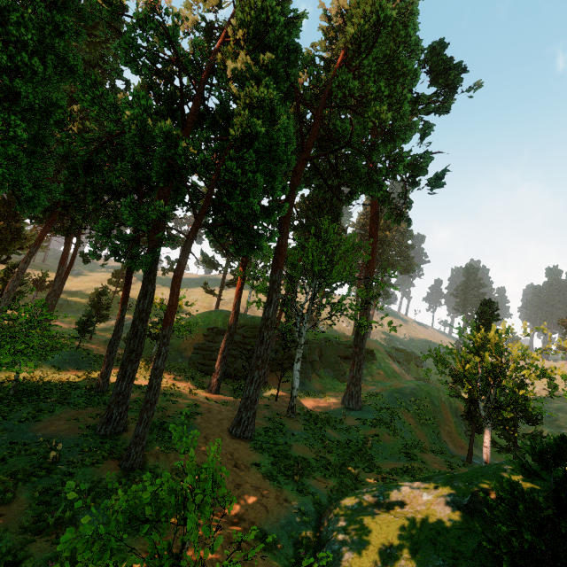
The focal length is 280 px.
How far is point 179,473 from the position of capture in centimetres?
1250

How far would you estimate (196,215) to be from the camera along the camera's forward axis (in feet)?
47.9

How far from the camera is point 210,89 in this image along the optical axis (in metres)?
21.7

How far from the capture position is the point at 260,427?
63.4 ft

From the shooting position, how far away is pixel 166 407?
60.0 feet

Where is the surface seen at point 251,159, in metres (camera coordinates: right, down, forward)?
(-1.71, -6.57, 14.96)

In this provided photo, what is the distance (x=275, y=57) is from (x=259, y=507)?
2290cm

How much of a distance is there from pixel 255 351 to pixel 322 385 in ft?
78.5

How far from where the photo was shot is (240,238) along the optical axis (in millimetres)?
16953

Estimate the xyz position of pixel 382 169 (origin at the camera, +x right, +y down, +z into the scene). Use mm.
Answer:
(8020, -9242, 23016)

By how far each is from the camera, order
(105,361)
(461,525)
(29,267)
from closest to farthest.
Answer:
1. (461,525)
2. (105,361)
3. (29,267)

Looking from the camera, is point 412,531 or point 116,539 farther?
point 412,531

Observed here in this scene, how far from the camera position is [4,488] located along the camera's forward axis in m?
9.89

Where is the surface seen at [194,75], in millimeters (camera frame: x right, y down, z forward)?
(-6394, -14920, 20359)

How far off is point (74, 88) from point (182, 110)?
21.7m

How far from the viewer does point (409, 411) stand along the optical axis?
31469mm

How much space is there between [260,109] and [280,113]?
234 cm

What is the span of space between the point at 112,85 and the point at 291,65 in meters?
26.1

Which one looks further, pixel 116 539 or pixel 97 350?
pixel 97 350

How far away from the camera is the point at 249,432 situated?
56.3 feet

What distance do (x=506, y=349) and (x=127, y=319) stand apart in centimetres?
4662

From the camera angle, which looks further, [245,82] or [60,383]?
[60,383]

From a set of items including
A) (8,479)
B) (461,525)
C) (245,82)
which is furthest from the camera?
(245,82)
